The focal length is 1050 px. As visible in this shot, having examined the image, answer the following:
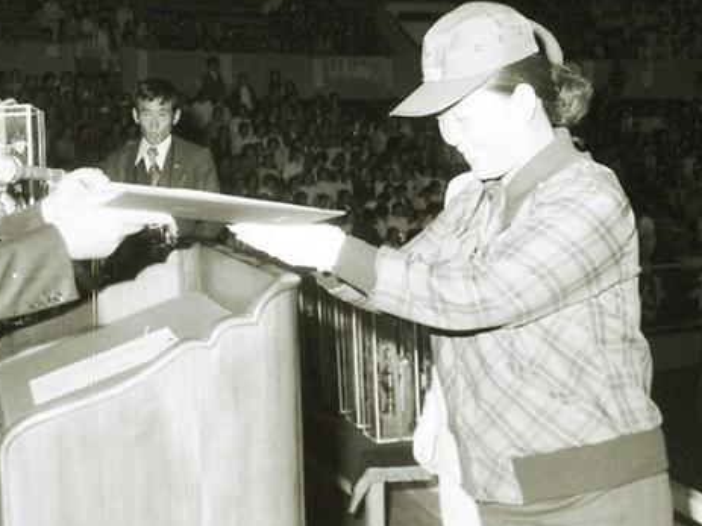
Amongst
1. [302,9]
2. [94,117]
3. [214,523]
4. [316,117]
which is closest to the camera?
[214,523]

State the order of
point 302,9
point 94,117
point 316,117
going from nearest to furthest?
point 94,117
point 316,117
point 302,9

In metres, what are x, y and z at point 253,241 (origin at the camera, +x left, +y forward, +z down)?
(0.18, 1.96, -0.04)

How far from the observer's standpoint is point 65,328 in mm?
2526

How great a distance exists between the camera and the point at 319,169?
13540mm

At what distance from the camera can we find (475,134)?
2004 mm

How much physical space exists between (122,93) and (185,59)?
5.62ft

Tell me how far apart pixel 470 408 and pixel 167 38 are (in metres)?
16.6

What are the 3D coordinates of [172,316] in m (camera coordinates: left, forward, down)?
(0.41, 2.42, 0.12)

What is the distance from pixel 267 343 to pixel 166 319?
610 millimetres

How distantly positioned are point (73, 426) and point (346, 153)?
13117 millimetres

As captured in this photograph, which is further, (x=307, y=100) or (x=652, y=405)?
(x=307, y=100)

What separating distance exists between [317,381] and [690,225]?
1020 centimetres

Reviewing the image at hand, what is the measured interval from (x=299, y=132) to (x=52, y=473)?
1425cm

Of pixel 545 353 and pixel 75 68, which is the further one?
pixel 75 68

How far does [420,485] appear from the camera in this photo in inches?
191

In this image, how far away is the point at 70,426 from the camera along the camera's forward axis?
1.73 meters

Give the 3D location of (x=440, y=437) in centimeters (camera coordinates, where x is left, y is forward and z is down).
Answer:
(-20, 236, 38)

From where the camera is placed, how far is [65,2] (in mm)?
16793

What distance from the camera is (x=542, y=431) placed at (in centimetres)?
192

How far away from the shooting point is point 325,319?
503cm

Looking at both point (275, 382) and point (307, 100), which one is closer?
point (275, 382)

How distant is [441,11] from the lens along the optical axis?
22.1m
